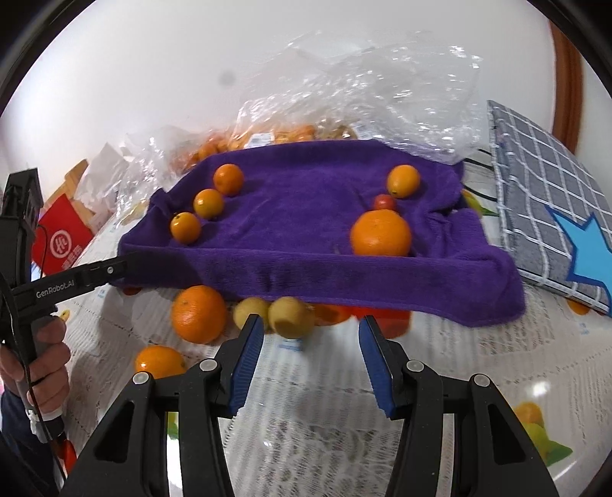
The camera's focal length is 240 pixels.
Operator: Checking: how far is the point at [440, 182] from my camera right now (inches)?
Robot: The depth is 7.8 in.
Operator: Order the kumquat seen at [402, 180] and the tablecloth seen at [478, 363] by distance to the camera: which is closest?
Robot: The tablecloth is closer.
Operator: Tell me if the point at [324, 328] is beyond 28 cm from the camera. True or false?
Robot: false
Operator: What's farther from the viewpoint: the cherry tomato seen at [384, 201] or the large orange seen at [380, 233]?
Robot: The cherry tomato, it's more distant.
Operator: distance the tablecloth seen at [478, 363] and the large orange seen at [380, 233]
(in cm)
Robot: Somewhere around 10.7 cm.
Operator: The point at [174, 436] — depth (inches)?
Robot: About 3.9 in from the camera.
